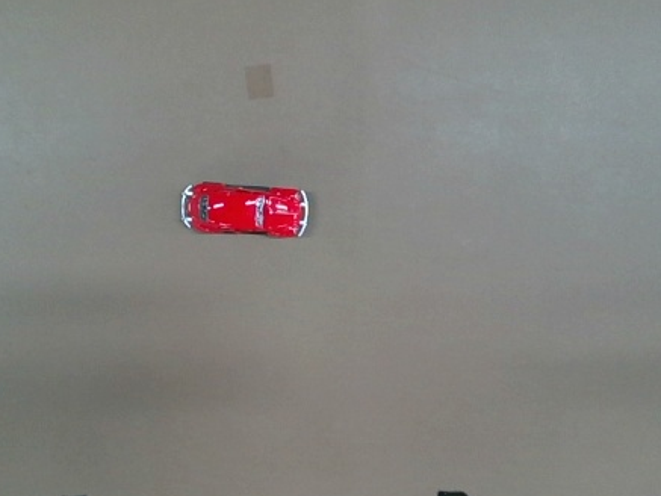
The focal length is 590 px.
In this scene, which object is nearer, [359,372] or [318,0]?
[318,0]

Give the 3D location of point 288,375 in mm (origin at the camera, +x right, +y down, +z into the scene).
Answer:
(-43, 128, 578)

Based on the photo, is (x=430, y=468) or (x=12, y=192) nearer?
(x=12, y=192)

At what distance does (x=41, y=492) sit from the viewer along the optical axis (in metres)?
0.58

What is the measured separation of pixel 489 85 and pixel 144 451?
49.1 cm

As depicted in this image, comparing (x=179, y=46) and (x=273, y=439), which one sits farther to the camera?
(x=273, y=439)

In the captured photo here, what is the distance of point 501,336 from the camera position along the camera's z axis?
0.58 meters

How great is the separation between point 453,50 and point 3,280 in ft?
1.57

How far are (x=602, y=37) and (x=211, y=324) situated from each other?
1.481ft

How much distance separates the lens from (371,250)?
0.57m

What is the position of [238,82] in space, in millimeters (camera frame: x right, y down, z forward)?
(-86, -152, 546)

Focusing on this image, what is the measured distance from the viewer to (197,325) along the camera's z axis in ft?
1.87

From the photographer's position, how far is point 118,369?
1.870 feet

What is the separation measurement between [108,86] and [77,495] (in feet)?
1.35

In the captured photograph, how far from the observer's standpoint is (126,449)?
22.79 inches

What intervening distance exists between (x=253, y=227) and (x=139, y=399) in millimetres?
213

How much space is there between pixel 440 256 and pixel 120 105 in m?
0.33

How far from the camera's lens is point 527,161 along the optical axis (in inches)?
22.17

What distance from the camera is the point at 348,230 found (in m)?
0.56

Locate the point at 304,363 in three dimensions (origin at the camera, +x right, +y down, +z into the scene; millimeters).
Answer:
(-26, 115, 577)

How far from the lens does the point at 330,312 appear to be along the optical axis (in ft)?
1.88
